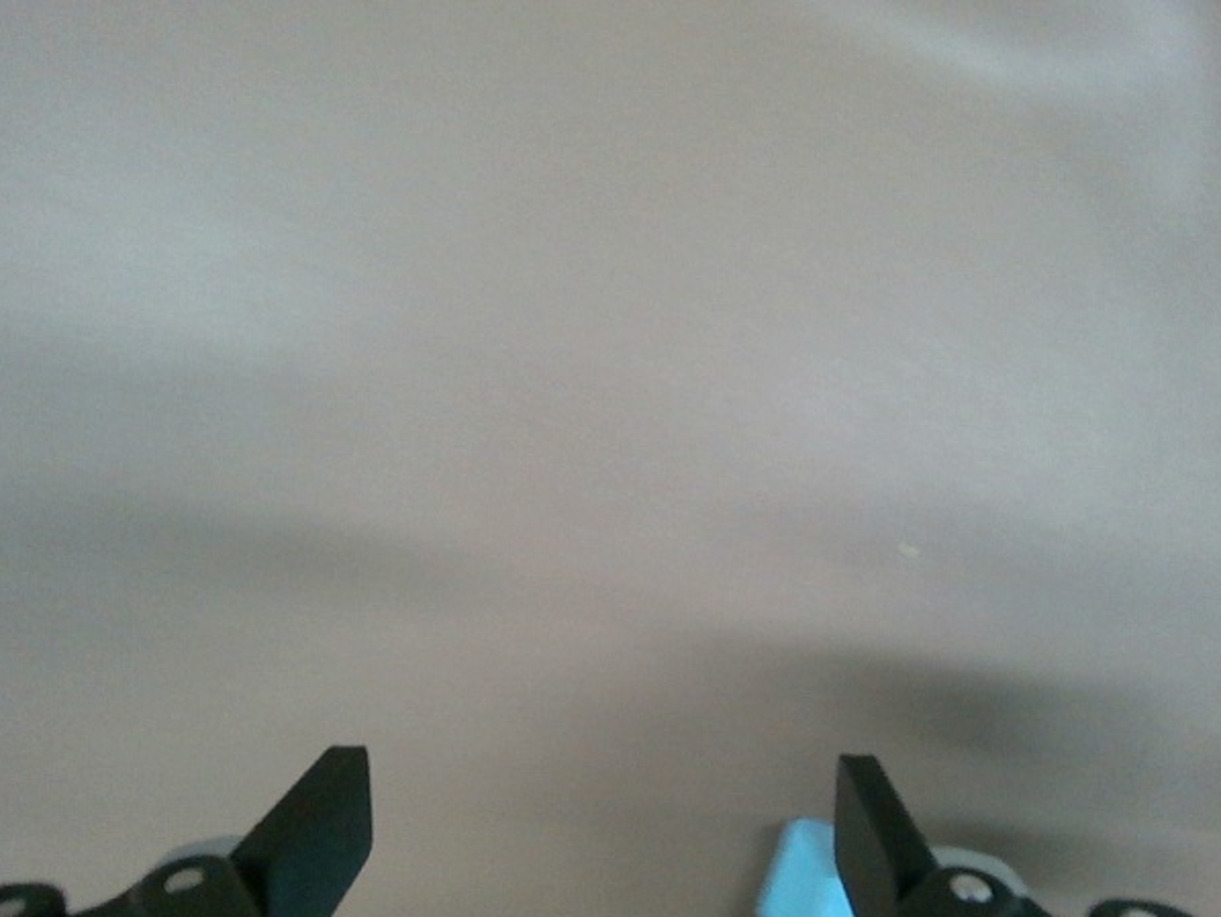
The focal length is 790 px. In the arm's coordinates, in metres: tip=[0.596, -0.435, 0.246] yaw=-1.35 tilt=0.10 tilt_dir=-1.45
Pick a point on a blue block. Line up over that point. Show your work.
Blue block: at (803, 909)
Spot straight below the gripper: (585, 575)
Gap right in the picture ~ 0.105 m
Gap up in the picture ~ -0.169 m
Picture right, in the arm's axes = (cos(yaw), sin(yaw)) = (cos(-1.35), sin(-1.35)) = (0.219, -0.976)
Picture up, in the arm's axes = (-sin(yaw), cos(yaw)) = (0.976, 0.219)
Move = gap right * picture right + gap up * picture up = 0.105 * (0.219, -0.976) + (-0.169) * (0.976, 0.219) = (-0.142, -0.139) m
Target = tip + move = (0.596, -0.435) + (-0.142, -0.139) = (0.454, -0.574) m
Length of the move = sqrt((-0.142)**2 + (-0.139)**2) = 0.199 m
Lined up before the move (within 0.02 m)? 0.199 >= 0.02, so no
